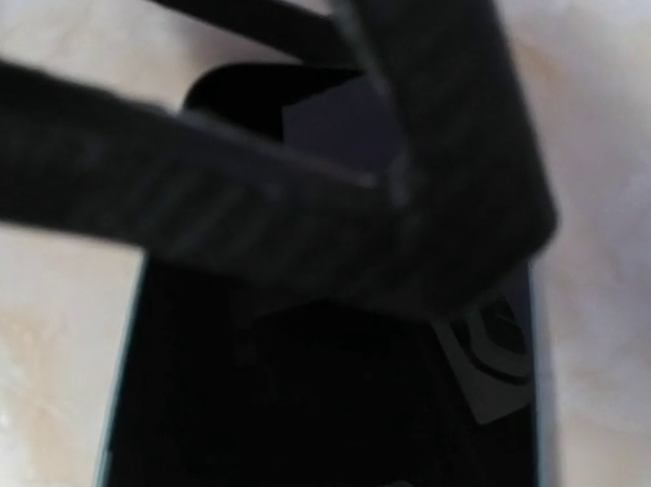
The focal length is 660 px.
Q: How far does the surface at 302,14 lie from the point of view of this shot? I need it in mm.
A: About 140 millimetres
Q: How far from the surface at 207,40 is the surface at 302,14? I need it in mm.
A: About 29 millimetres
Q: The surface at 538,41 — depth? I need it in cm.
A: About 15.2 centimetres
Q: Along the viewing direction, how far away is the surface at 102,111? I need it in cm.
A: About 4.7 centimetres
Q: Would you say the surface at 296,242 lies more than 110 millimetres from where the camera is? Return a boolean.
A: False
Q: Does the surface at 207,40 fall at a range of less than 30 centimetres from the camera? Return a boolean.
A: True
